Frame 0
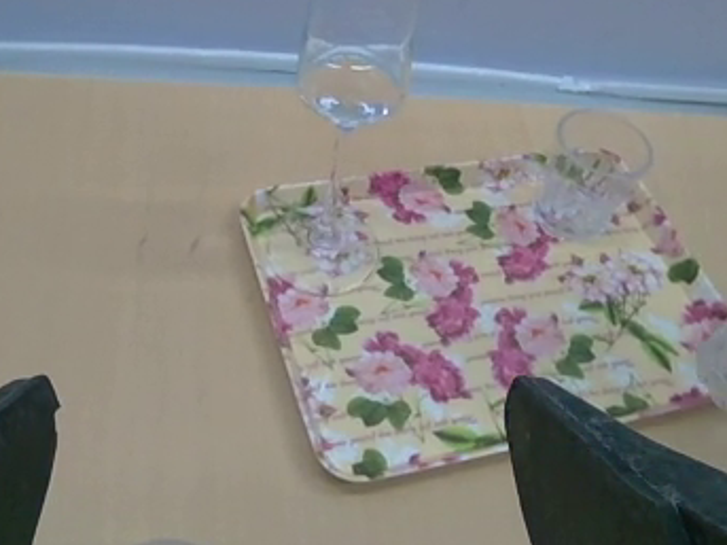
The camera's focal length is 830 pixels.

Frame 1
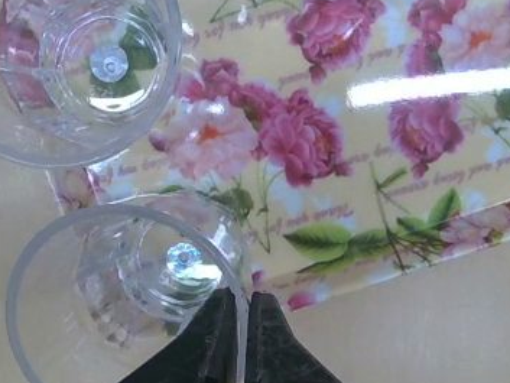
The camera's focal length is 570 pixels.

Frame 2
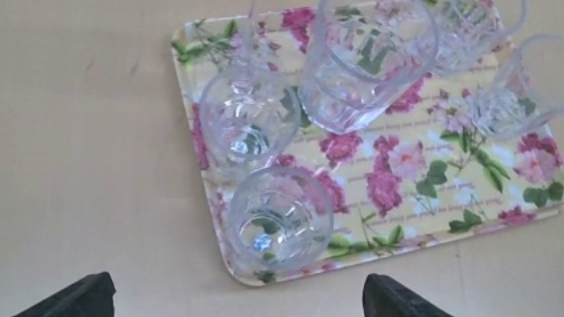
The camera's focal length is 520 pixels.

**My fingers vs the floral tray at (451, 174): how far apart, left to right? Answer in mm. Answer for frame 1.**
right 78 mm

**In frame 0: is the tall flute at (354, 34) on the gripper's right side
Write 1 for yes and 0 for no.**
1

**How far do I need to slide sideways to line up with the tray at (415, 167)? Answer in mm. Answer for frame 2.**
right 132 mm

